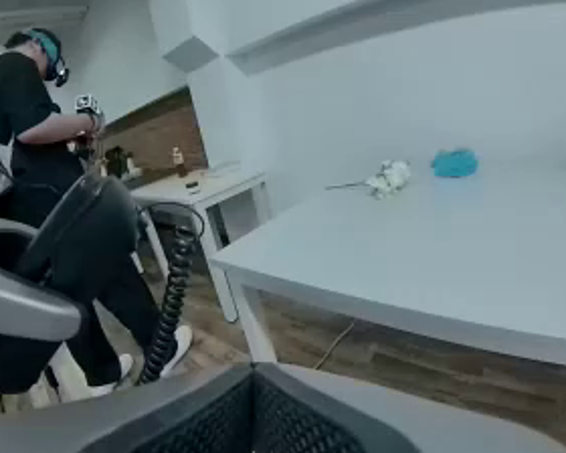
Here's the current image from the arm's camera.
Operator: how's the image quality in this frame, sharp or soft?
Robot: Soft and a bit blurry
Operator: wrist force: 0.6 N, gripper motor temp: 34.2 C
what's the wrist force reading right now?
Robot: The wrist force is reading 0.6 N.
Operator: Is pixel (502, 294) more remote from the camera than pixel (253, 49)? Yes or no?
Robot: No
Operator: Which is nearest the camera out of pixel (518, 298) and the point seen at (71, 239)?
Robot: That's the point seen at (71, 239).
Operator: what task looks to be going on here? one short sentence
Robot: A person wearing head-mounted gear seems to be working with a handheld device, possibly to record demonstrations.
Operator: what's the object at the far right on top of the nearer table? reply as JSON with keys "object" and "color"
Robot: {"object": "crumpled, soft-looking bundle", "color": "blue"}
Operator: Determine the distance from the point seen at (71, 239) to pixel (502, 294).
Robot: It's about 53.9 centimeters.
